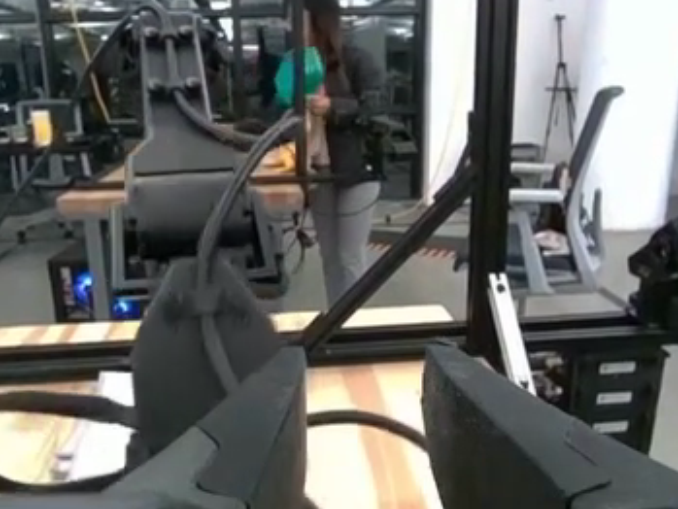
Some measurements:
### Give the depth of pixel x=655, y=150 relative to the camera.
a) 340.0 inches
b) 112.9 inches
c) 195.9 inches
c)

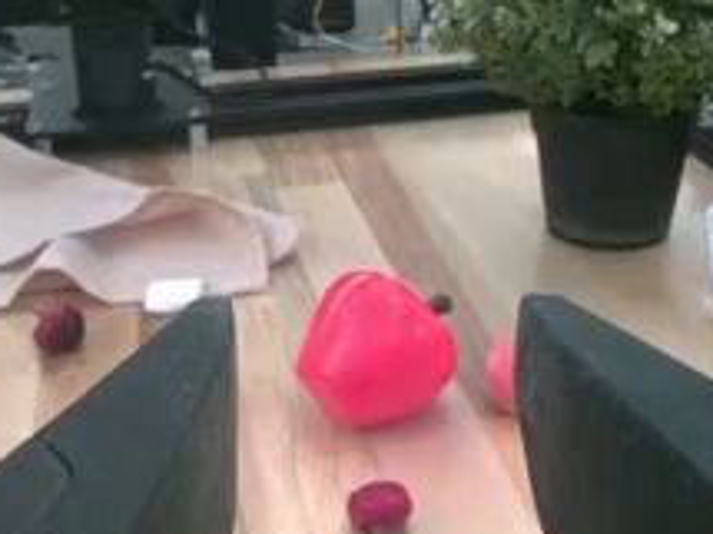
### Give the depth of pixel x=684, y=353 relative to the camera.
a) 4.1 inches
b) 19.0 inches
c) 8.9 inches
b)

